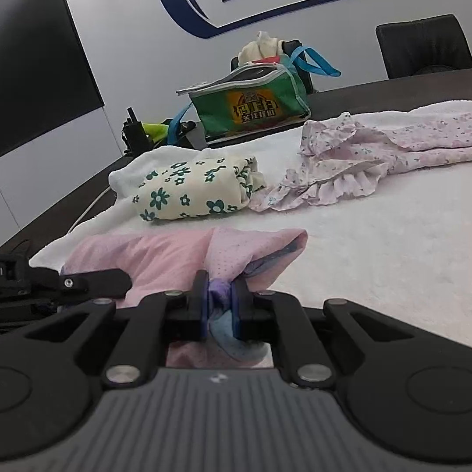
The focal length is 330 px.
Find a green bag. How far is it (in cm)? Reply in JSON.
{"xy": [260, 95], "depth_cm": 72.3}
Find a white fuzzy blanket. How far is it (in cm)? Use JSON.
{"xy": [463, 251], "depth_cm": 21.4}
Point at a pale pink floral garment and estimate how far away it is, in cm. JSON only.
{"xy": [453, 140], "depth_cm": 36.4}
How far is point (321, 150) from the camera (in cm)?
44.4
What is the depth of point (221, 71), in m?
2.648
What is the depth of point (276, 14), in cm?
225.3
